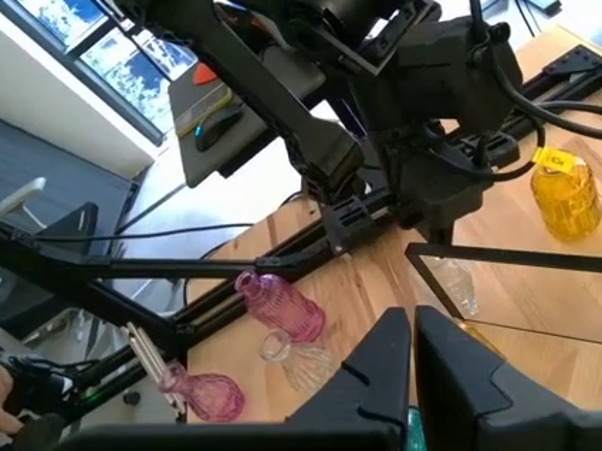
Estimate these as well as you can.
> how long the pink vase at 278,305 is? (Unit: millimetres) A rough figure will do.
Maybe 131 millimeters.
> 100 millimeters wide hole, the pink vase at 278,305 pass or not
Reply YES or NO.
YES.
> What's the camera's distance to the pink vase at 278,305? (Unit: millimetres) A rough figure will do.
Depth: 569 millimeters.
